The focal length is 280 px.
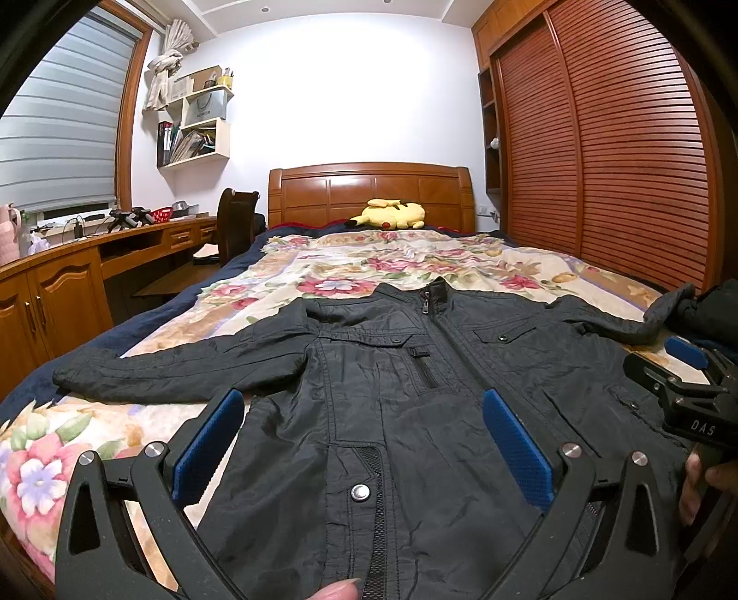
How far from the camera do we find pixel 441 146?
5.756 feet

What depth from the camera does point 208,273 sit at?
47.88 inches

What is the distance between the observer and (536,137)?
3.560ft

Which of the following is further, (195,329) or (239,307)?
(239,307)

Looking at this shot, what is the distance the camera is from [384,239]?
1.518 metres

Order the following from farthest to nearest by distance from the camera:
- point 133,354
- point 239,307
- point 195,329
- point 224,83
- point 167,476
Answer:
point 224,83 > point 239,307 > point 195,329 > point 133,354 > point 167,476

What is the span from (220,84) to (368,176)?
1.303 m

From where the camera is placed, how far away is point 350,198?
1.769 metres

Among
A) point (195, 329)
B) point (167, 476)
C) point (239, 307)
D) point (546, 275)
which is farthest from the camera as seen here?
point (546, 275)

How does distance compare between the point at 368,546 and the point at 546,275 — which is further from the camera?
the point at 546,275

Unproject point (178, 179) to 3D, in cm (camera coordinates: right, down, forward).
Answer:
(-141.4, -101.8, 169.9)

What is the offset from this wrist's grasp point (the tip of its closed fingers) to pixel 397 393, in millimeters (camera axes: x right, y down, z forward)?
(37, 50, 158)

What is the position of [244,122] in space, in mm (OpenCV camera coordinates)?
(-848, -1366, 1605)

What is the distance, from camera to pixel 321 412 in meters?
0.261

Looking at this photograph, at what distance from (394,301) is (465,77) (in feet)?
7.091

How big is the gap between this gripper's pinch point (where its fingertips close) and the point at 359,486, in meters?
0.096

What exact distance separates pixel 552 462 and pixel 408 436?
0.573 feet

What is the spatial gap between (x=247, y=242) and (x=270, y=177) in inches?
24.57

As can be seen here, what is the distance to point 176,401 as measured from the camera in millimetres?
270

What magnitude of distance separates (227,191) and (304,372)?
1.091m

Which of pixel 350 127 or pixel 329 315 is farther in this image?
pixel 350 127

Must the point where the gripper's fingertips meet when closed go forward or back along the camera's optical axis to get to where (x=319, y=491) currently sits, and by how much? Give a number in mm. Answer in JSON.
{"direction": "forward", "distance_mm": 40}

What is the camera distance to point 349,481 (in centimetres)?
17.7

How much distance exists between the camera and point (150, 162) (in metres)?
1.362

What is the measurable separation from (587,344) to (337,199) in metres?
1.707

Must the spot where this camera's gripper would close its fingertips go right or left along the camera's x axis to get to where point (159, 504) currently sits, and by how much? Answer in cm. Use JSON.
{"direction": "left", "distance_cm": 4.7}

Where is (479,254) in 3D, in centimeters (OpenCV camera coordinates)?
(49.8, -24.3, 113.5)
